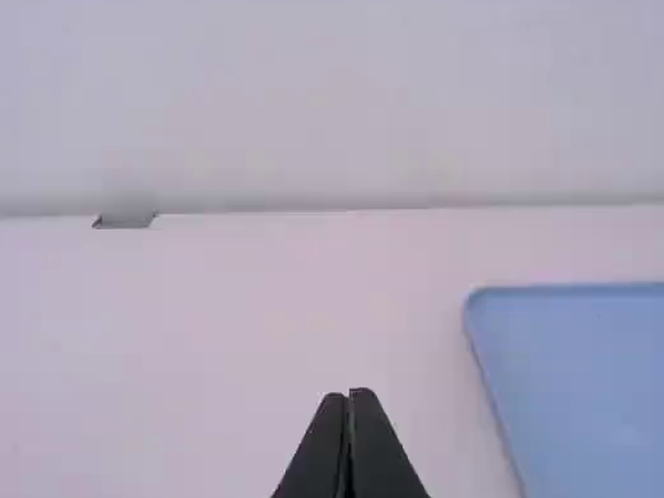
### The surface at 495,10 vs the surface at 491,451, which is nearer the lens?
surface at 491,451

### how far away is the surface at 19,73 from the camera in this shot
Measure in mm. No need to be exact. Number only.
530

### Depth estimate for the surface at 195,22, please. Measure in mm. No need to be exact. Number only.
499

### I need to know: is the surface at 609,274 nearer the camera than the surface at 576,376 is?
No.

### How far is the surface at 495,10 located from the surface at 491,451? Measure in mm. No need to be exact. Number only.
409

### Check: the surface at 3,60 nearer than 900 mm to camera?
Yes.

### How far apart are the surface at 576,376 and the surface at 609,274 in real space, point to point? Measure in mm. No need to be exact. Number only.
153

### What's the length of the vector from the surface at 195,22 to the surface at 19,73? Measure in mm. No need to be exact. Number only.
200

